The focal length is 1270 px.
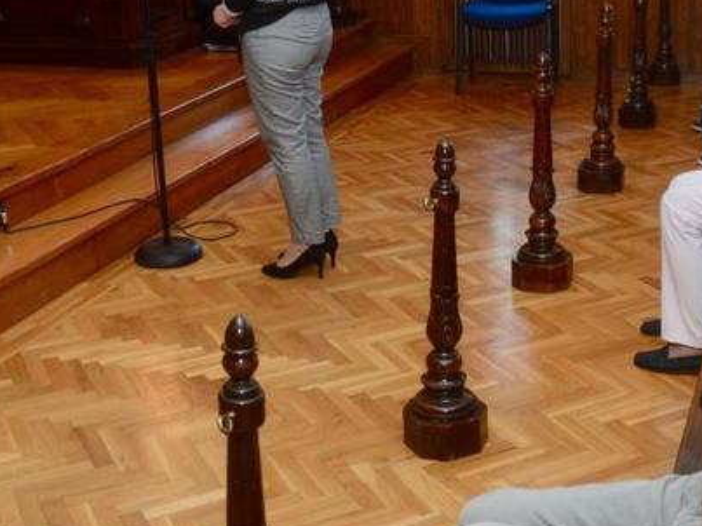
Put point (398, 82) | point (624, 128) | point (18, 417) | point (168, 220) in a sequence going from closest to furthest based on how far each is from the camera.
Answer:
point (18, 417), point (168, 220), point (624, 128), point (398, 82)

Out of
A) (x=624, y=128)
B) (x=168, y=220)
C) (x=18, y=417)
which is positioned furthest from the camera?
(x=624, y=128)

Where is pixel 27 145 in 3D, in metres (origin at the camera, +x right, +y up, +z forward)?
(-1.35, 0.50, 5.50)

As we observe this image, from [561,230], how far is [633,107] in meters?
1.97

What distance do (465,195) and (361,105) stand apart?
2102 mm

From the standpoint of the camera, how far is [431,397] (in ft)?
10.9

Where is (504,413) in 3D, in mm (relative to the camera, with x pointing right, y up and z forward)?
(430, -424, 3553)

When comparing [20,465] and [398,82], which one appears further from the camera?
[398,82]

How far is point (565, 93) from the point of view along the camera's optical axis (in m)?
7.88

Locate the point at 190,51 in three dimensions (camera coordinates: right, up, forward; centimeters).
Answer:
(-92, 122, 746)

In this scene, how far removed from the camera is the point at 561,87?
26.4 feet

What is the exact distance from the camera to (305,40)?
4309 millimetres

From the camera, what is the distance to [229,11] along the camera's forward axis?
421 centimetres

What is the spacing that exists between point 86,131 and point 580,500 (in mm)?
4070

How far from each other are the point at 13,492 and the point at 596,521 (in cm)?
180

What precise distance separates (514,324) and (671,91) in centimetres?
405

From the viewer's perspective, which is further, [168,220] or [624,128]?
[624,128]

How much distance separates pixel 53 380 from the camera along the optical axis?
3.95 meters

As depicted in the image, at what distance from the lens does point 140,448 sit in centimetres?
347

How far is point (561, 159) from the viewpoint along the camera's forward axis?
6.21 meters

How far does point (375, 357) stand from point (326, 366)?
157mm

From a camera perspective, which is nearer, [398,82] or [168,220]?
[168,220]

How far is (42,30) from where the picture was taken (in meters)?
7.14
